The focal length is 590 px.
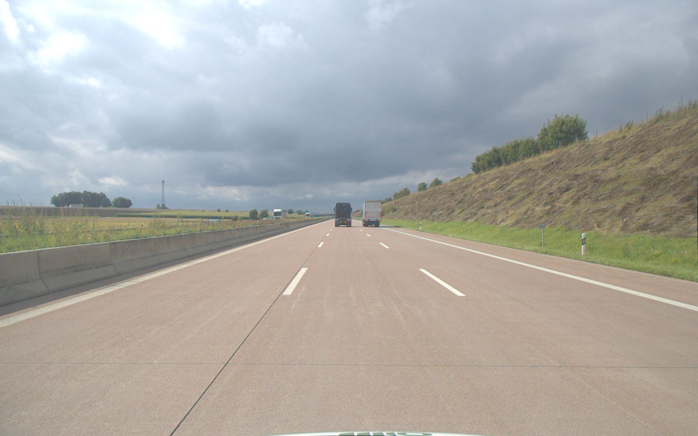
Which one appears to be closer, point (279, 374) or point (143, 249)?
point (279, 374)

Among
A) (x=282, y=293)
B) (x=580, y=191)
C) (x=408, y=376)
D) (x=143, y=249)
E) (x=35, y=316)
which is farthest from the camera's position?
(x=580, y=191)

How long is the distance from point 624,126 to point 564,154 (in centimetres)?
976

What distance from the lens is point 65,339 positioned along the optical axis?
716 centimetres

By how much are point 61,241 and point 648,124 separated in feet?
163

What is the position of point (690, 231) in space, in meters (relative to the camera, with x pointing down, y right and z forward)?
(0.68, 14.01, 24.50)

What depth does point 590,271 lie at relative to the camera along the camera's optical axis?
17086mm

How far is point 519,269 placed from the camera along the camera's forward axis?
1742 centimetres

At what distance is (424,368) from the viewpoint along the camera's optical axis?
19.7 ft

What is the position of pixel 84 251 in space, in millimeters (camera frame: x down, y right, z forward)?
(792, -6100, 13233)

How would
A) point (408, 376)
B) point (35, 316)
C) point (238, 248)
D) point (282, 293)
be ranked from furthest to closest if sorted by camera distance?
1. point (238, 248)
2. point (282, 293)
3. point (35, 316)
4. point (408, 376)

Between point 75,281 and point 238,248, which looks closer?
point 75,281

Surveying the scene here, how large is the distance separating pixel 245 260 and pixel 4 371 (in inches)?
570

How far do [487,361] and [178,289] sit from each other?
309 inches

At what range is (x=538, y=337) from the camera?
24.9 feet

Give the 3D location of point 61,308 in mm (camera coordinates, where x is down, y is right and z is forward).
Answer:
(1456, -4776, 9572)

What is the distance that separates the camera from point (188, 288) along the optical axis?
12.4 meters

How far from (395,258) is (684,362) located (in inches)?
618

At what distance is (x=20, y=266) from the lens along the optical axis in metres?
10.6

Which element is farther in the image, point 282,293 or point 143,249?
point 143,249

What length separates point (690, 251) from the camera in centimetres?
2216

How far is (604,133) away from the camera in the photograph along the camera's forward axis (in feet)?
194

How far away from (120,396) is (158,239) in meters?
14.3
